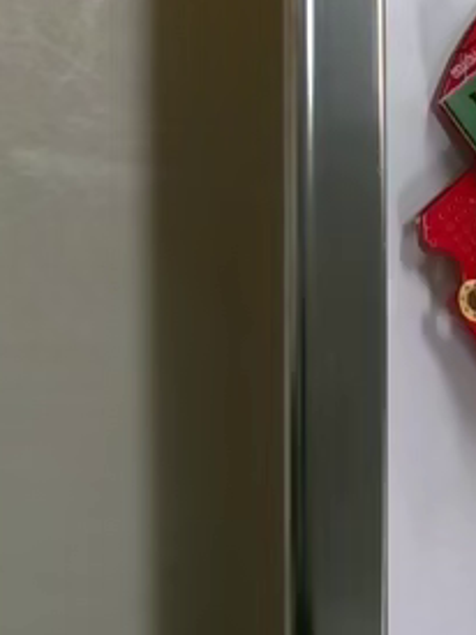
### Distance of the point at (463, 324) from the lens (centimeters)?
Estimated at 14.5 cm.

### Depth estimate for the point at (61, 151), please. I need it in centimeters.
It's about 11.2 cm away.

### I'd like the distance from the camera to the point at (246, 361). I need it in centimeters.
Close to 12.1 cm.

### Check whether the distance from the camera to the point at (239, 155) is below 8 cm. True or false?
False.

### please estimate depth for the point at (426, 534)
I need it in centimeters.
Close to 14.1 cm.

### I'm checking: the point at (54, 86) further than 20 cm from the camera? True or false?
False.

